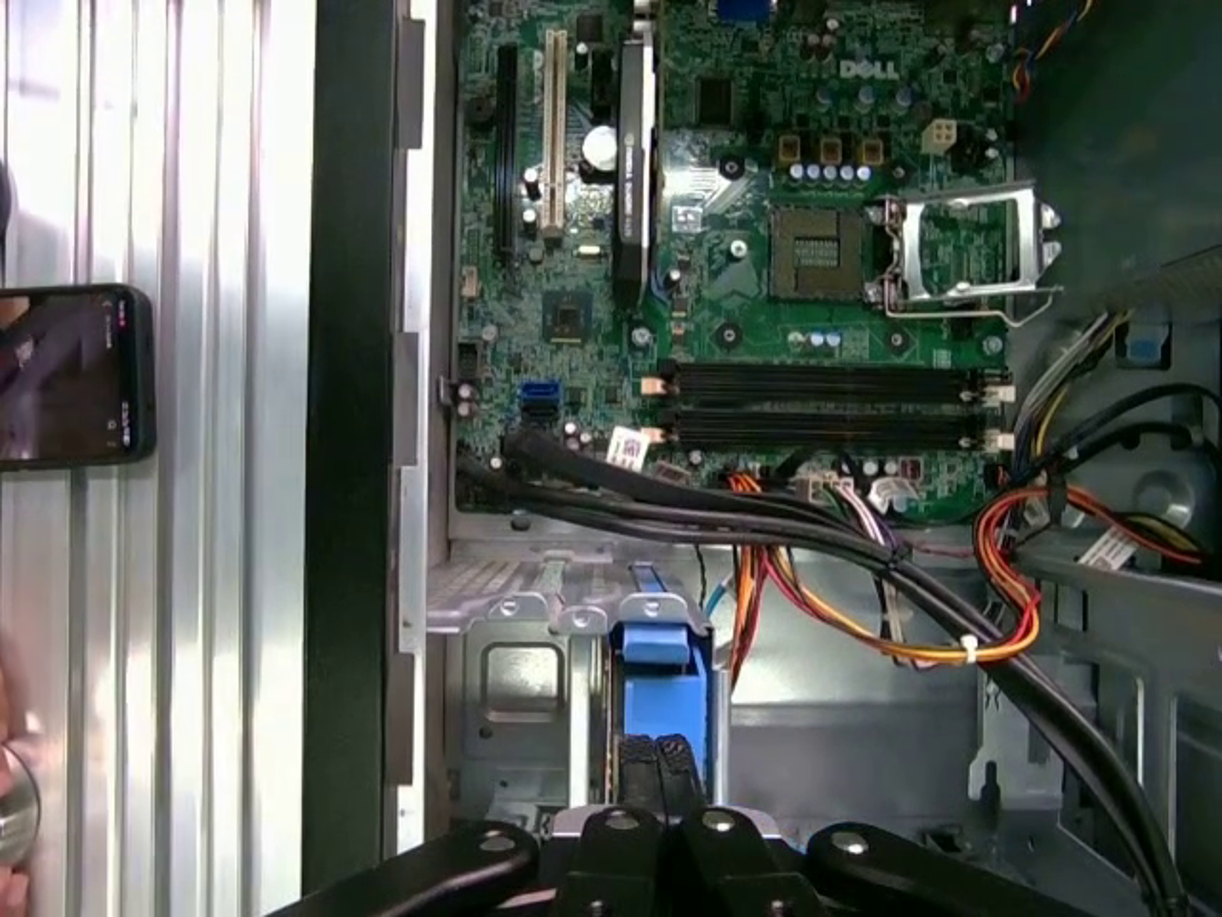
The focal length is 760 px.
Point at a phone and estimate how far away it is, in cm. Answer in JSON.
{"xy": [79, 409], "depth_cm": 33.2}
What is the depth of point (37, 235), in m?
0.34
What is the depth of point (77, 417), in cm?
33.2
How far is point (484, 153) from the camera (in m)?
0.33
